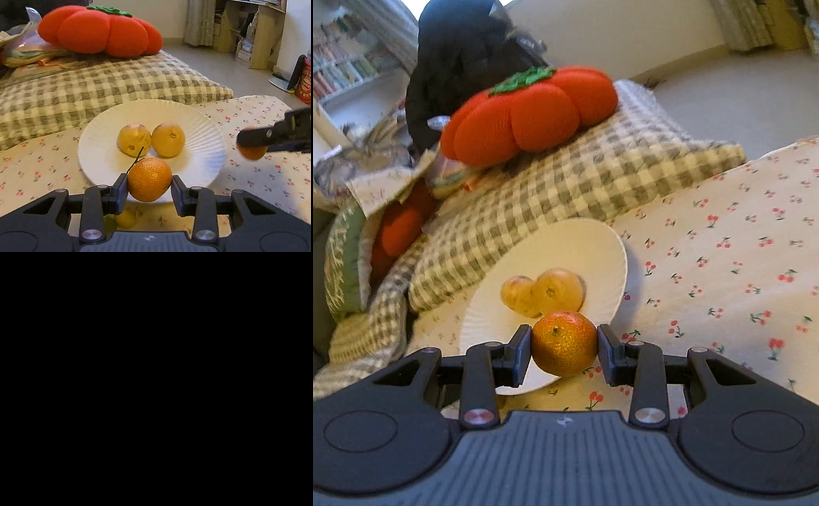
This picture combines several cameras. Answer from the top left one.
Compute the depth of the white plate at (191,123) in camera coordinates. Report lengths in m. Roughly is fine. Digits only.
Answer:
0.32
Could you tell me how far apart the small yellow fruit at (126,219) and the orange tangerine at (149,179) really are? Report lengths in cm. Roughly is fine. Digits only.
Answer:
10
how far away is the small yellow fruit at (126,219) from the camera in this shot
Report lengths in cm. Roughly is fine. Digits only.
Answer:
20
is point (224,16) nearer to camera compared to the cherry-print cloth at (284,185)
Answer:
No.
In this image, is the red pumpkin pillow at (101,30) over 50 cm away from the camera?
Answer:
No.
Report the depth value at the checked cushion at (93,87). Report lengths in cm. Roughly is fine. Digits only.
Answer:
37
